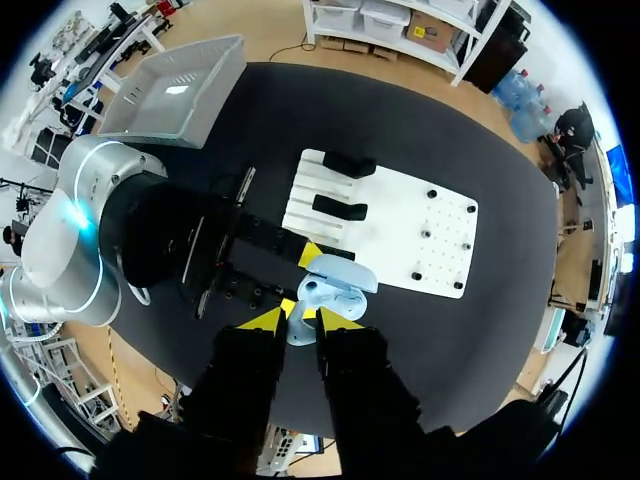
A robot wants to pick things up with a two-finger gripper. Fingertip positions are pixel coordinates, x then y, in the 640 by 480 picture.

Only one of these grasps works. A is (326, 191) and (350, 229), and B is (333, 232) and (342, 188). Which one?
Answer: B

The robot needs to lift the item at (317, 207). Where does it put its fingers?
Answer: [[334, 226], [342, 195]]

